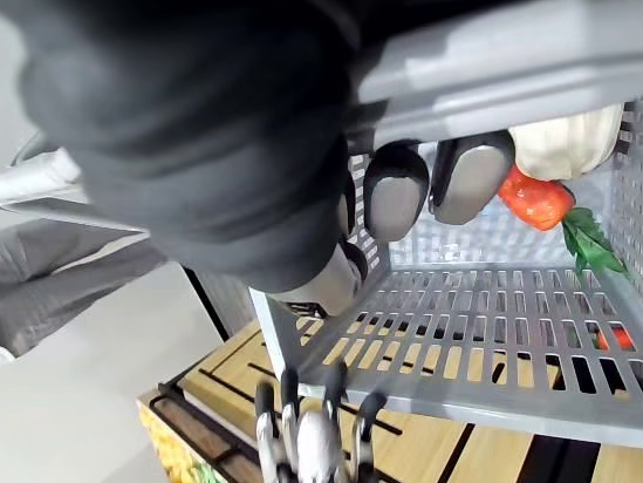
[INFO] deeper of point (x=56, y=171) and the handle at (x=526, y=49): point (x=56, y=171)
[INFO] point (x=248, y=63) z-depth (mm): 45
[INFO] closer: point (x=574, y=283) or point (x=54, y=194): point (x=54, y=194)
